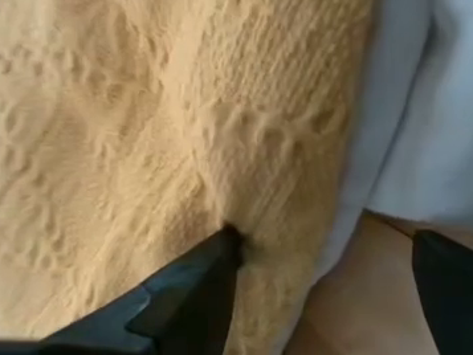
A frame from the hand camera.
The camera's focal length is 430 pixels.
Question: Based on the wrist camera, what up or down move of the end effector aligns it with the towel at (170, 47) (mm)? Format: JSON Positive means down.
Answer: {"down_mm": -48}

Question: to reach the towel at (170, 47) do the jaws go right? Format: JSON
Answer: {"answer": false}

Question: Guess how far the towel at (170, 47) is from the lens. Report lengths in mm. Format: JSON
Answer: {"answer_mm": 105}

